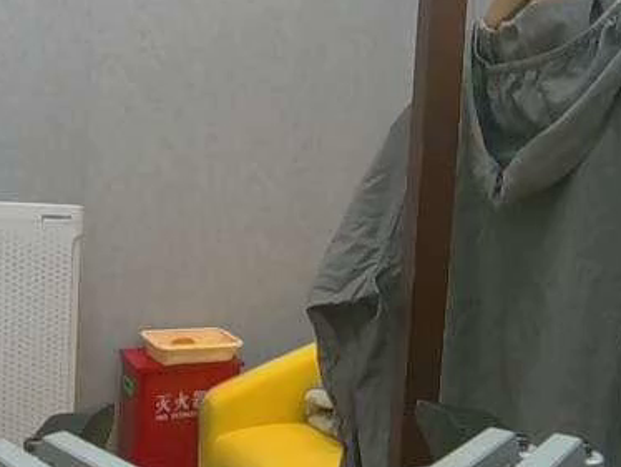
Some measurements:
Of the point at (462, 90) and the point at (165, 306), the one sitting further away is the point at (165, 306).
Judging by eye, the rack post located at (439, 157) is 0.60 m from the camera.
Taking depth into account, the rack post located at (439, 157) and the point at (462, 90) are 0.07 m apart.
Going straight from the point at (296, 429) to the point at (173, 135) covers 1.00 m.
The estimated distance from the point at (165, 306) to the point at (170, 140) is 0.54 m.
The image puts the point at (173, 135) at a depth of 2.10 m.
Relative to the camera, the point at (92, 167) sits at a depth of 1.97 m.
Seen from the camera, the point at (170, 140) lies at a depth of 2.10 m.
